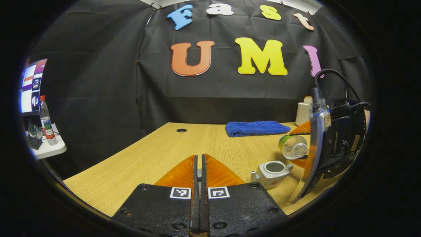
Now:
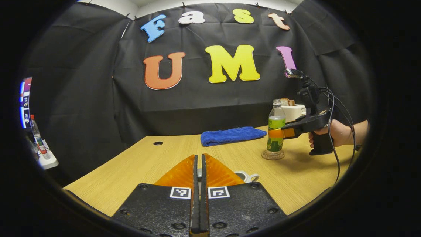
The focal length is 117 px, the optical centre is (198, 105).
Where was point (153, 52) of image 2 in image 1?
[180, 39]
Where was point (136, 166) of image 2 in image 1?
[159, 153]
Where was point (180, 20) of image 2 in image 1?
[207, 10]
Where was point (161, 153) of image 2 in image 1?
[186, 141]
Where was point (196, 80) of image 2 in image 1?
[224, 69]
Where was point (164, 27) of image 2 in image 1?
[192, 16]
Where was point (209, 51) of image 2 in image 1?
[239, 42]
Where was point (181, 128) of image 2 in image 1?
[205, 116]
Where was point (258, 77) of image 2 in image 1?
[285, 73]
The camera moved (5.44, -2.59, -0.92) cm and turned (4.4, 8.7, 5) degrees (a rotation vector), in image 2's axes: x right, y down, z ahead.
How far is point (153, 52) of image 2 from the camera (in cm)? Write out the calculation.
Match in image 1: (180, 39)
Lens distortion: too large to triangulate
Depth by eye ~ 74.9 cm
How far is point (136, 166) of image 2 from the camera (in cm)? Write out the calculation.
Match in image 1: (159, 153)
Lens distortion: too large to triangulate
Depth by eye ~ 29.9 cm
